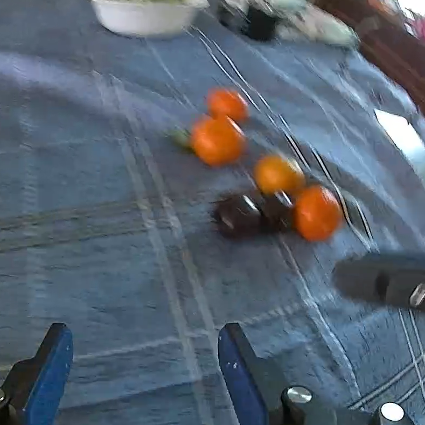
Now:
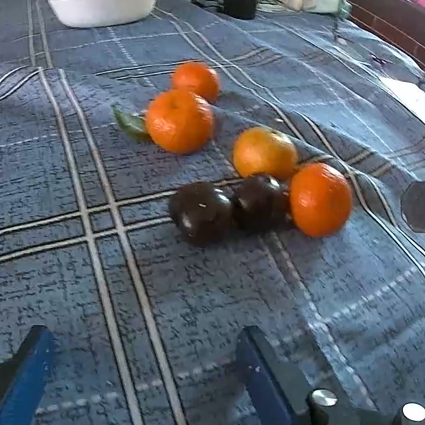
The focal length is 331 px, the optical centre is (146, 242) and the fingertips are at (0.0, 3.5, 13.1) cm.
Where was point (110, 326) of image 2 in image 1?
[170, 291]
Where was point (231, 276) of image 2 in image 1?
[253, 263]
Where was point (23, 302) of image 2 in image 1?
[102, 269]
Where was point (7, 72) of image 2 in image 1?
[60, 69]
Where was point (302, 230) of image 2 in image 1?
[303, 236]
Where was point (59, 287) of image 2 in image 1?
[130, 260]
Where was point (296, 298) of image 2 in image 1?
[296, 282]
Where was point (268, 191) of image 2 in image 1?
[282, 205]
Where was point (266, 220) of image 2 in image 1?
[280, 226]
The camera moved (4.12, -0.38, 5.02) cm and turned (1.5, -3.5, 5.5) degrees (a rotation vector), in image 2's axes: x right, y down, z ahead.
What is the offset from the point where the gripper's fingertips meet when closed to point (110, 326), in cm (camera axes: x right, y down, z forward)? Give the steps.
In image 1: (170, 291)
Lens distortion: small
Corrected for the turn = (170, 291) rotated by (-1.5, 3.5, -5.5) degrees = (196, 297)
Disparity in x = 196 - 110 = 86 px
Pixels from centre = 196 - 146 = 50 px
Depth = (focal length * move right - pixels from centre * move ahead) / disparity = (331 * 4.12 - 50 * 5.02) / 86 = (1363.72 - 251) / 86 = 1112.72 / 86 = 12.9 cm
Right of the camera = (x - centre x) * depth / focal length = (110 - 146) * 12.9 / 331 = -1.4 cm
Down from the camera = (y - centre y) * depth / focal length = (326 - 242) * 12.9 / 331 = 3.3 cm
From the fingertips = (right, down, depth) - fingertips = (-1.4, 3.3, 12.9) - (0.0, 3.5, 13.1) = (-1.4, -0.2, -0.2) cm
Would closing now pinch that exact spot? yes
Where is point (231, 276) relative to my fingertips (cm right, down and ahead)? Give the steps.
In image 1: (253, 263)
Lens distortion: too large to triangulate
Estimated depth: about 14.0 cm
Right of the camera = (x - centre x) * depth / focal length = (231 - 146) * 14.0 / 331 = 3.6 cm
Down from the camera = (y - centre y) * depth / focal length = (276 - 242) * 14.0 / 331 = 1.4 cm
From the fingertips = (right, down, depth) - fingertips = (3.6, 1.4, 14.0) - (0.0, 3.5, 13.1) = (3.6, -2.1, 0.9) cm
Would closing now pinch that exact spot? maybe
